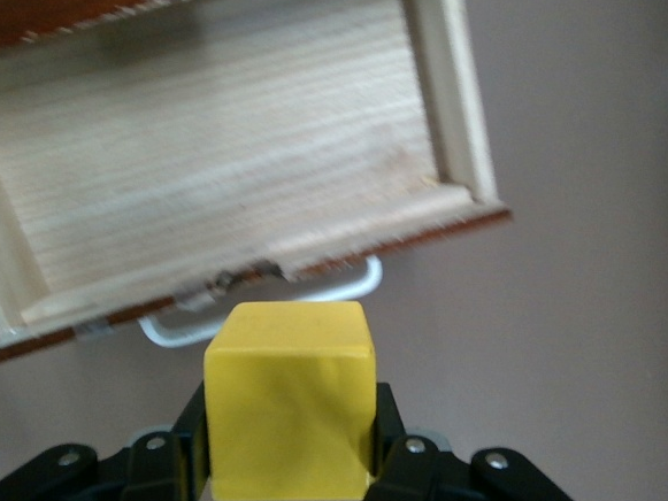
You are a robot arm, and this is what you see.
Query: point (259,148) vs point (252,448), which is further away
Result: point (259,148)
